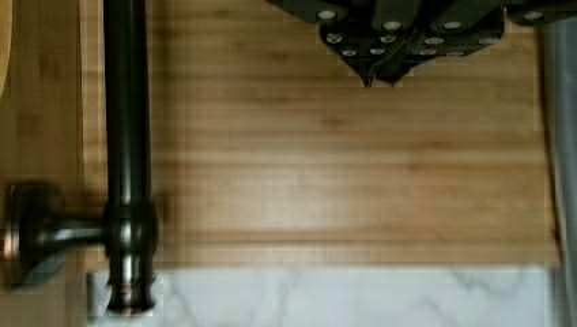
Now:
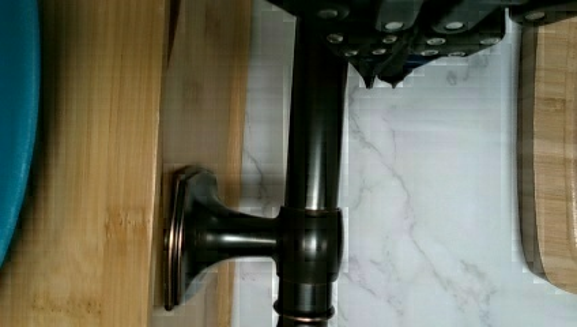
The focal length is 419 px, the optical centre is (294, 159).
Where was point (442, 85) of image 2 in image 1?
out of view
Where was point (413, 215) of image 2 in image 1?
out of view
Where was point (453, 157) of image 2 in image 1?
out of view
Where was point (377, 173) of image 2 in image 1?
out of view
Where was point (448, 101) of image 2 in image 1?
out of view
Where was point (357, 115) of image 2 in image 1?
out of view
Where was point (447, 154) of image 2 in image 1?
out of view
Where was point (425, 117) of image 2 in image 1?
out of view
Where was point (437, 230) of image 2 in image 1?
out of view
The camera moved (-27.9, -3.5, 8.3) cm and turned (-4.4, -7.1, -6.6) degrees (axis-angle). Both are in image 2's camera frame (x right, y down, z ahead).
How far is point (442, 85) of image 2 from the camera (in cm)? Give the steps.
In image 1: out of view, so can't triangulate
Depth: about 22.4 cm
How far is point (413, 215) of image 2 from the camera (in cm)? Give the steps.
In image 1: out of view, so can't triangulate
Depth: about 22.9 cm
